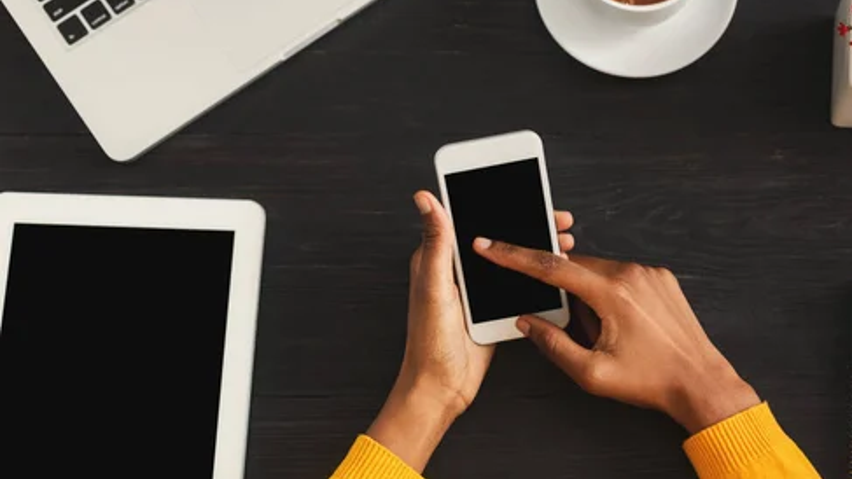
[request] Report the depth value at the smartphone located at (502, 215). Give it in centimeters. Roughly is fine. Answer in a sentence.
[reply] The smartphone located at (502, 215) lies at roughly 92 centimeters from the camera.
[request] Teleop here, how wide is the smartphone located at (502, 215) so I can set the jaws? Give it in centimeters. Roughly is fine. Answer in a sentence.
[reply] The smartphone located at (502, 215) has a width of 6 centimeters.
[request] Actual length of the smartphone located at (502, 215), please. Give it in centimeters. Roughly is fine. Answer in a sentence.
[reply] The actual length of the smartphone located at (502, 215) is close to 13 centimeters.
